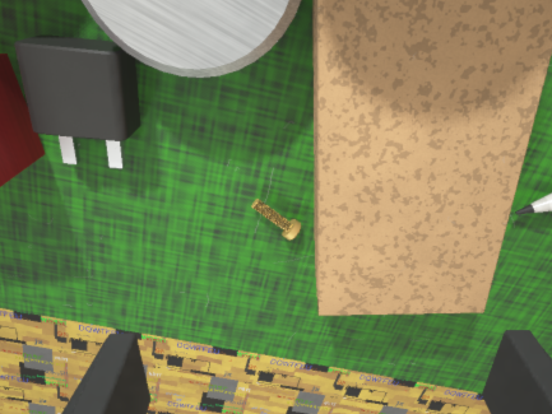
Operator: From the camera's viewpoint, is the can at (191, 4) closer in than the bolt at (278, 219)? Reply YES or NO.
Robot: YES.
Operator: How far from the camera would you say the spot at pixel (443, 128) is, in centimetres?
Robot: 15.2 cm.
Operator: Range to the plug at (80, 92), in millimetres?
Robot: 172 mm.
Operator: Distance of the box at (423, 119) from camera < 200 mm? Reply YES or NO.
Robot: YES.
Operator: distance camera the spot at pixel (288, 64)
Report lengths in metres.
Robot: 0.186 m.
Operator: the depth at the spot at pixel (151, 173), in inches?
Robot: 8.6 in.
